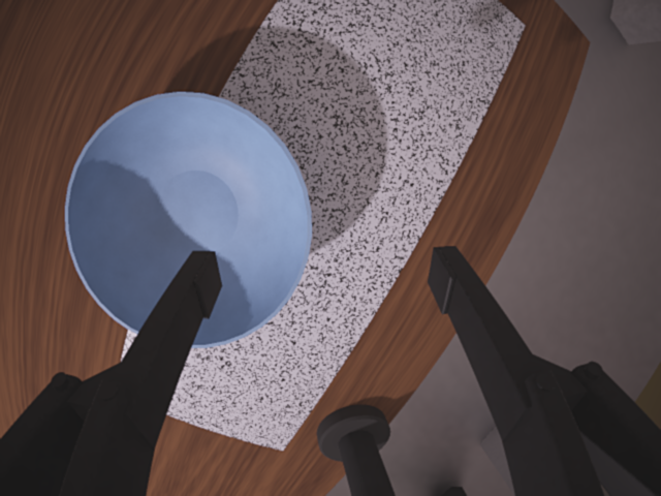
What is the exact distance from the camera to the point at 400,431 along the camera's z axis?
1528 mm

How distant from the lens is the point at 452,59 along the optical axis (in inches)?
10.30

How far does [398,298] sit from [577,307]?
6.117 ft

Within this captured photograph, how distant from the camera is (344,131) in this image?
267 millimetres

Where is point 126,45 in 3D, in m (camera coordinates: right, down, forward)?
(-0.178, -0.176, 0.211)

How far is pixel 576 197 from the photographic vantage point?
4.309 feet

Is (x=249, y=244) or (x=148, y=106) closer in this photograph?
(x=148, y=106)

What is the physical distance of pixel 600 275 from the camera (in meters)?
1.512

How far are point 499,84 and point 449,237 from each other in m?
0.169

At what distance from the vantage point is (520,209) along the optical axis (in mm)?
323

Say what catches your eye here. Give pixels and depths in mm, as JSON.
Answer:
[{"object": "bowl", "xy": [185, 203], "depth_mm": 257}]

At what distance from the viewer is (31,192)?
0.745 feet

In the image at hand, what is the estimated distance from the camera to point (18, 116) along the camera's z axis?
201 mm

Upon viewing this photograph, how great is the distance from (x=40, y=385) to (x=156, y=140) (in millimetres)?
361

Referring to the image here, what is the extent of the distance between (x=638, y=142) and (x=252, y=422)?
7.729 ft

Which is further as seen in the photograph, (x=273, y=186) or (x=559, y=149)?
(x=559, y=149)

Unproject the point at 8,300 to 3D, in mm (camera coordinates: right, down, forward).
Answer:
(-371, 60, 248)

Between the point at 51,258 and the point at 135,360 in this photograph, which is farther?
the point at 51,258
